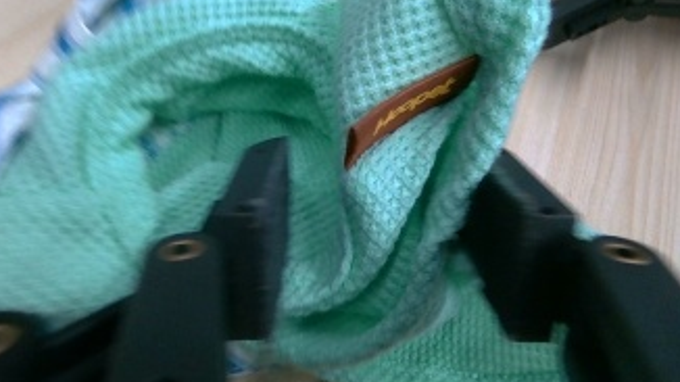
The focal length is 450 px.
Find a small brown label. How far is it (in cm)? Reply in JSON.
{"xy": [411, 107], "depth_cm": 8.1}
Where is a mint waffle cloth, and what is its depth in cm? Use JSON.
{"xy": [205, 124], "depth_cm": 11.4}
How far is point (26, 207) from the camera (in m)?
0.080
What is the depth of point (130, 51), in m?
0.092
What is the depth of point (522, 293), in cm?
7.3
